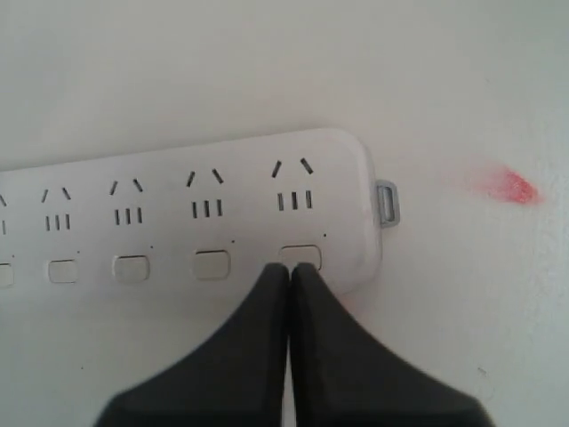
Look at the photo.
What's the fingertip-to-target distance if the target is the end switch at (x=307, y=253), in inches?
2.6 in.
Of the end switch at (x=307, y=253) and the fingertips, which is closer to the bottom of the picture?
The fingertips.
